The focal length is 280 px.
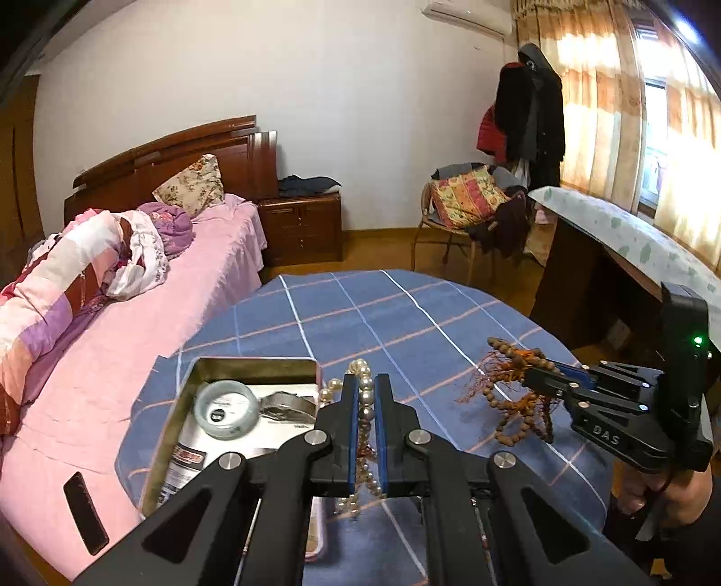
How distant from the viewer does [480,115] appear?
1.795 meters

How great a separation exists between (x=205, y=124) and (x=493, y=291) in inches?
89.95

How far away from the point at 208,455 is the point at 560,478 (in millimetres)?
352

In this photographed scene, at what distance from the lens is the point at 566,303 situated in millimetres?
1053

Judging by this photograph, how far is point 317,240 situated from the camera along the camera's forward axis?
1769 millimetres

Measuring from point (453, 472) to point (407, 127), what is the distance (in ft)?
7.516

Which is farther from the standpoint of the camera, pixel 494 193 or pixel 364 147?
pixel 364 147

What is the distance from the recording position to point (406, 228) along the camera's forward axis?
7.491ft

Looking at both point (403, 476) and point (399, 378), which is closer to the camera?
point (403, 476)

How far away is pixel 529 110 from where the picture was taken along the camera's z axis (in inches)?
46.66

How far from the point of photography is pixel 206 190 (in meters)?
1.359

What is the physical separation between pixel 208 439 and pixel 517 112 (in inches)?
84.12

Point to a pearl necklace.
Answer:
(366, 397)

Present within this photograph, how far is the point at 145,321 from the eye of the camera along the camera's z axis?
2.008 feet

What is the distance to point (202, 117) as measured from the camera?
137.2 cm

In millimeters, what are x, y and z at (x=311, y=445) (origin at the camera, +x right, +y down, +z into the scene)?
(-15, 39, 74)

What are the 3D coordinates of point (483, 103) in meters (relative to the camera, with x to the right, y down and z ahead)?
(1.041, -1.797, 1.728)

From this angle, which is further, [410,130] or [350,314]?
[410,130]
